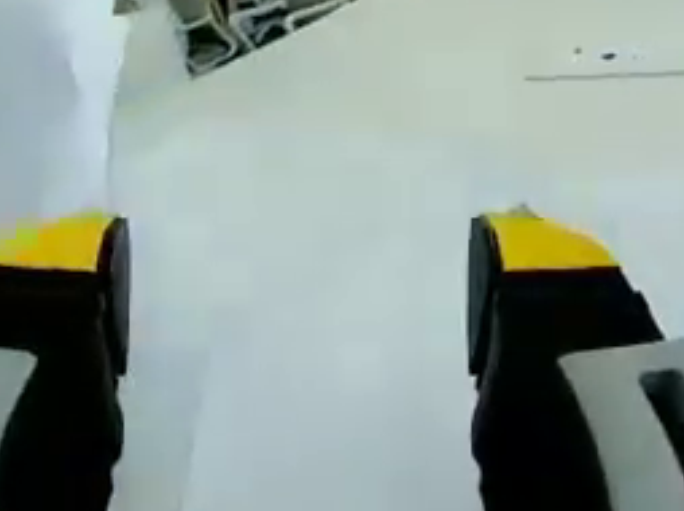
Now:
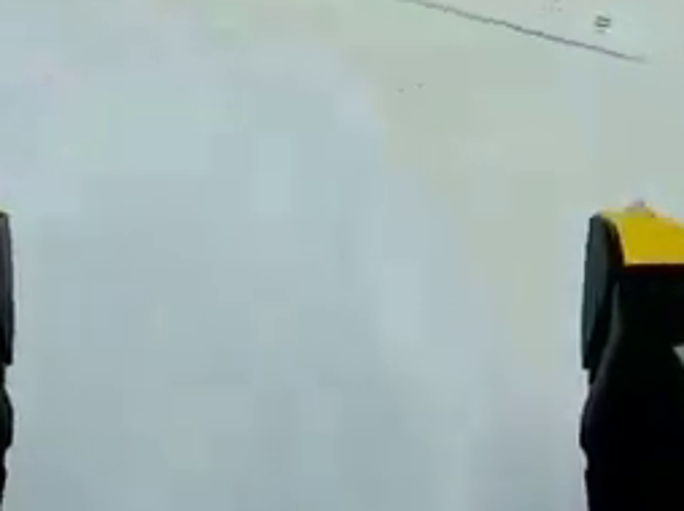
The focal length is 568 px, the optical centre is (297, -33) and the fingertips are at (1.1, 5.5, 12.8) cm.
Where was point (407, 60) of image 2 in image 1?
out of view
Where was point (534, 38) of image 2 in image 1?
out of view
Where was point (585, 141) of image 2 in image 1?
out of view
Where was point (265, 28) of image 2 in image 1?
[541, 148]
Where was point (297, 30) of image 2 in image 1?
[580, 141]
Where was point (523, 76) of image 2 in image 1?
out of view
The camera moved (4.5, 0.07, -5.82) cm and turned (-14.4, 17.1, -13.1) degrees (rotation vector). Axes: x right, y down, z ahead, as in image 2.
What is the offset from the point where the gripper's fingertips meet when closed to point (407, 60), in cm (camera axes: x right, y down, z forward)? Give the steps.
In image 1: out of view, so can't triangulate
Estimated depth ≈ 32.3 cm
Right of the camera ≈ 6.5 cm
Down from the camera ≈ 5.4 cm
Offset = (right, down, depth) - fingertips = (6.5, 5.4, 32.3) - (1.1, 5.5, 12.8) = (5.4, -0.1, 19.5) cm
Would the fingertips close on that exact spot? no
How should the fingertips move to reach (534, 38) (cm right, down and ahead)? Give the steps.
In image 1: out of view, so can't triangulate
Estimated depth ≈ 33.8 cm
Right of the camera ≈ 15.1 cm
Down from the camera ≈ 4.6 cm
Offset = (right, down, depth) - fingertips = (15.1, 4.6, 33.8) - (1.1, 5.5, 12.8) = (14.0, -0.9, 21.0) cm
Would the fingertips close on that exact spot? no
